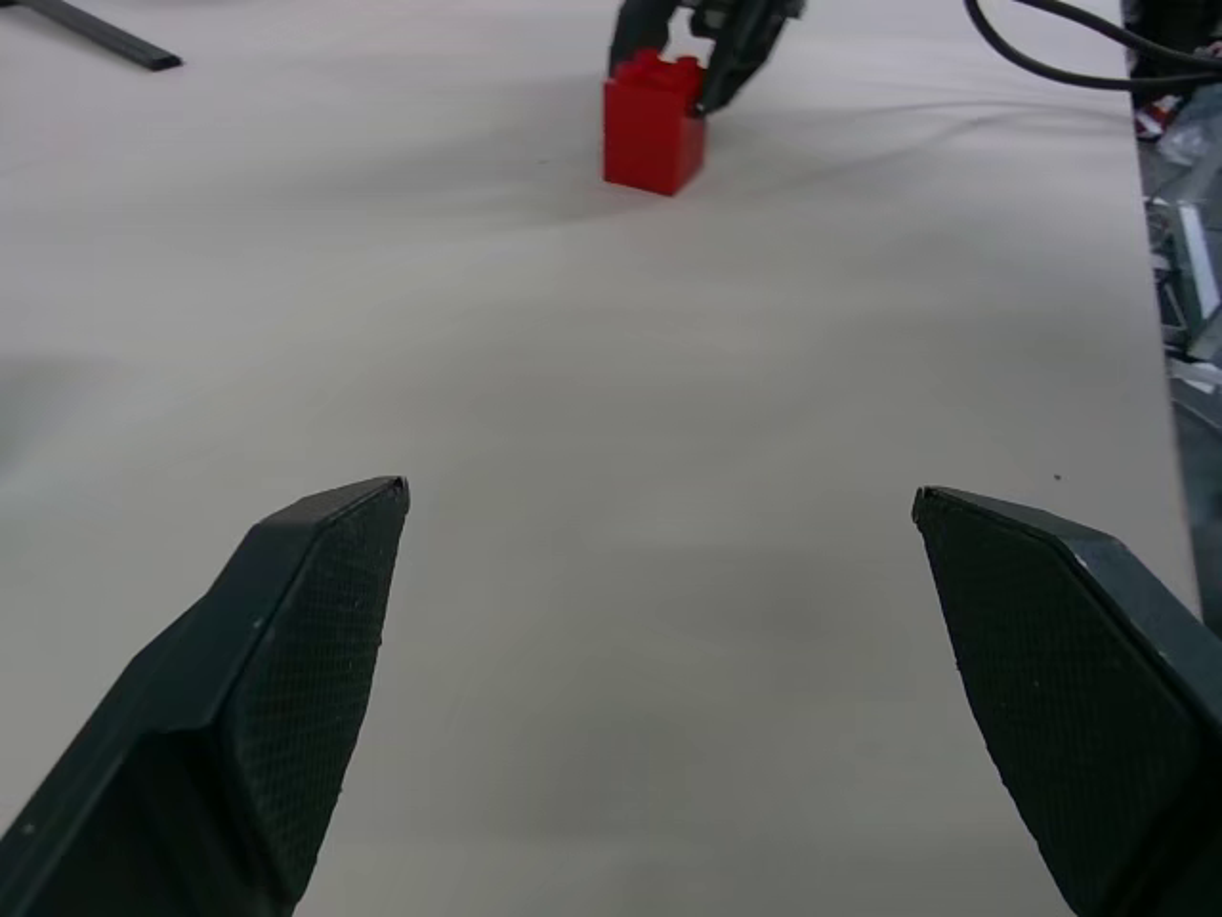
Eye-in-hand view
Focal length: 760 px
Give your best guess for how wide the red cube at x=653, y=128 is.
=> 3.9 cm
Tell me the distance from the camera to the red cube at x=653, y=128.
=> 27.6 cm
